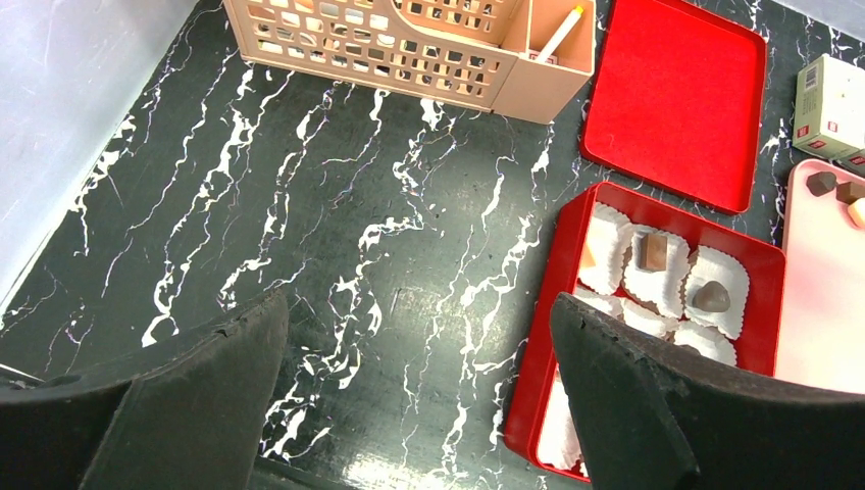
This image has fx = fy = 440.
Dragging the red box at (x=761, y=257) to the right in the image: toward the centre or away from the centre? away from the centre
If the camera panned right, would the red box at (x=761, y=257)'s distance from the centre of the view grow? no
